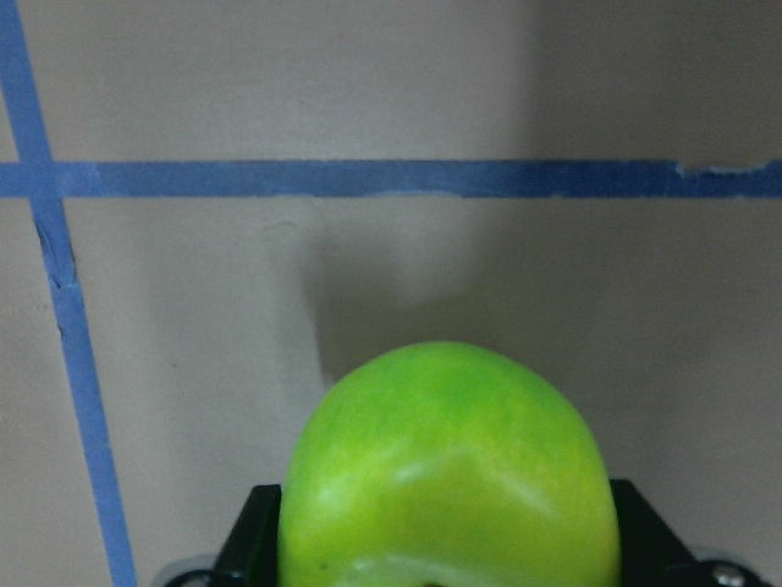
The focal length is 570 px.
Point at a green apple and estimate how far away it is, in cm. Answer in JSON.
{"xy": [444, 470], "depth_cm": 12.4}
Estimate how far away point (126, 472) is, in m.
0.195
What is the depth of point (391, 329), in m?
0.170
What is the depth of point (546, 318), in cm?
16.6
